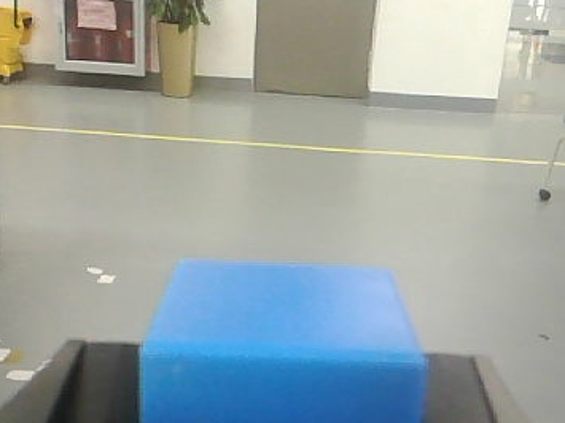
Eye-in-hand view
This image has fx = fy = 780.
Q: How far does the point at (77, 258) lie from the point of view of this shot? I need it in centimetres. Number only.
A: 263.3
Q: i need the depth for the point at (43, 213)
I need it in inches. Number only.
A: 118.8
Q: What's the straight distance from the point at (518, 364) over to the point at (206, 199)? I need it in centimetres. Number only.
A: 154.3
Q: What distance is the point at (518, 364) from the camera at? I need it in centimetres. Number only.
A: 215.8
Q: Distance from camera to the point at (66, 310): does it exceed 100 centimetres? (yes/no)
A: yes
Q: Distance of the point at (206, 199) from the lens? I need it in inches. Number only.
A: 129.0
